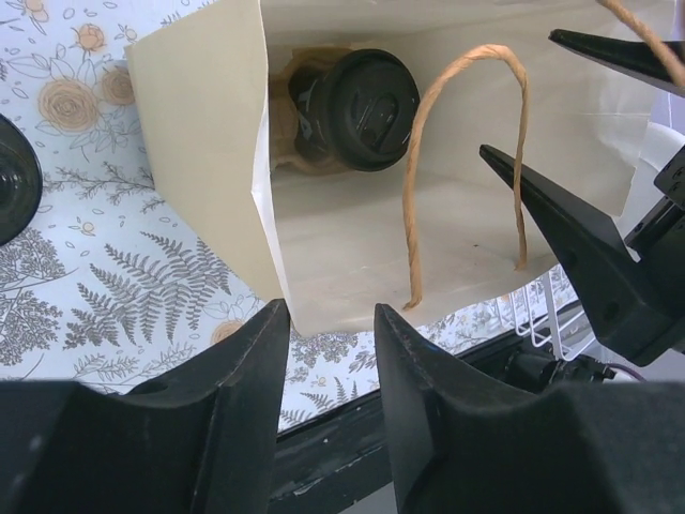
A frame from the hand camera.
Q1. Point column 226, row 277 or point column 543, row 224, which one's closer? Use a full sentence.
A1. Of point column 543, row 224 and point column 226, row 277, the shallower in depth is point column 543, row 224.

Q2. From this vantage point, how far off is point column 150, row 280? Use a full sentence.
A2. The camera sees point column 150, row 280 at a depth of 36.2 cm.

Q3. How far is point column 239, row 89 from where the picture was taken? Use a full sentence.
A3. The z-distance from the camera to point column 239, row 89 is 13.8 cm.

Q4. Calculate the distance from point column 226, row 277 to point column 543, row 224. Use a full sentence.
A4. The actual distance between point column 226, row 277 and point column 543, row 224 is close to 28.7 cm.

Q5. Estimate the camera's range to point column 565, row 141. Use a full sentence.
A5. The estimated depth of point column 565, row 141 from the camera is 24.3 cm.

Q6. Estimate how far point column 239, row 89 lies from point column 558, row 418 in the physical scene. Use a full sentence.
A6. From point column 558, row 418 to point column 239, row 89 it is 13.5 cm.

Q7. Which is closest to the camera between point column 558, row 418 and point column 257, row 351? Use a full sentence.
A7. Measured from the camera, the closer of point column 558, row 418 and point column 257, row 351 is point column 558, row 418.

